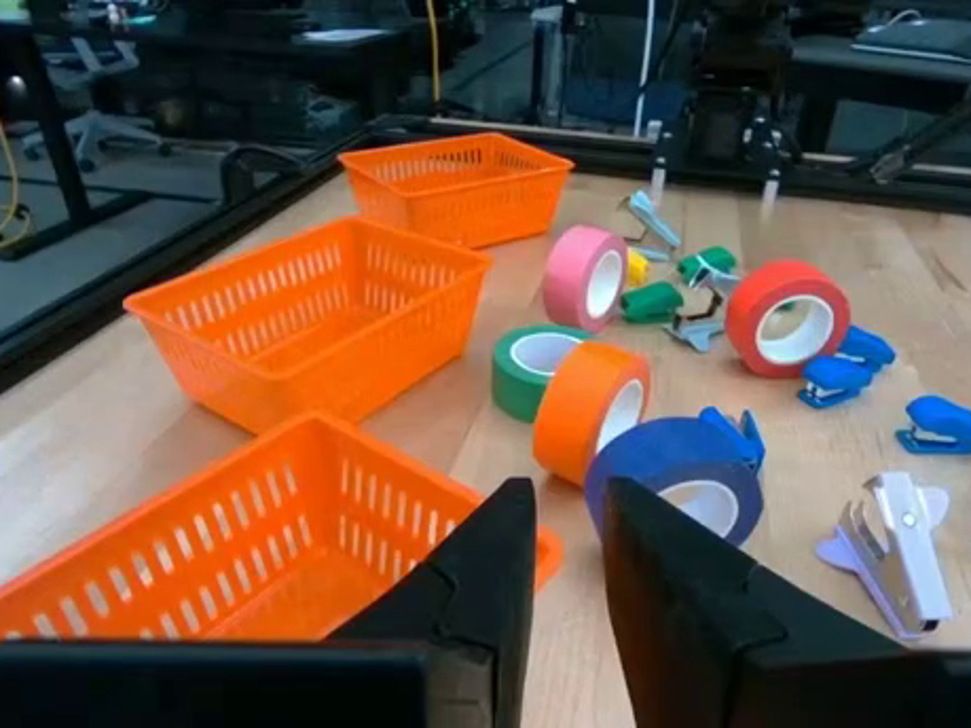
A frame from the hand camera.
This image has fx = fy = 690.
[request] Sweeping a sheet leftward across the whole view, which ends up covered first: the big blue roll near x=678, y=470 or the pale purple stapler near x=891, y=544?
1. the big blue roll
2. the pale purple stapler
[reply] 2
[request] To approach the pale purple stapler near x=891, y=544 from the side facing the big blue roll near x=678, y=470, do I come in from the right or left, in the camera view?
1. left
2. right
[reply] 1
